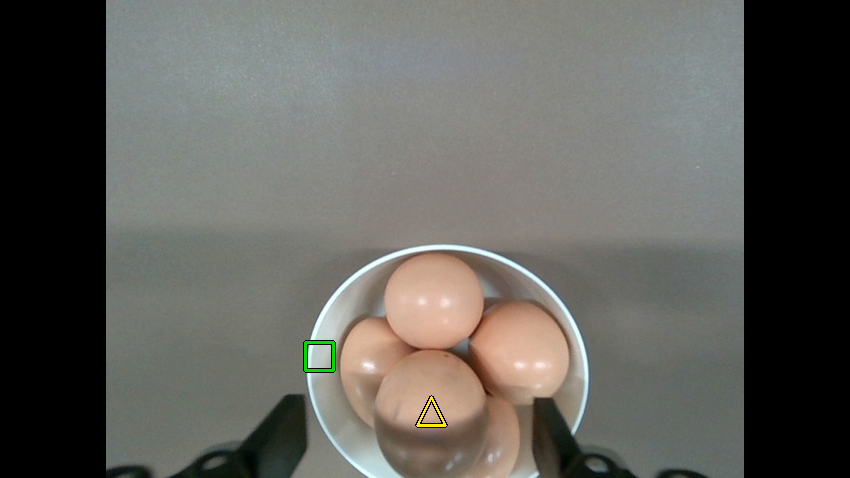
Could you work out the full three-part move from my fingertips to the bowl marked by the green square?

Left: 4.6 centimetres, up: 1.4 centimetres, forward: 2.0 centimetres.

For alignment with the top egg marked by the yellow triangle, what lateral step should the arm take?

Right: 0.4 centimetres.

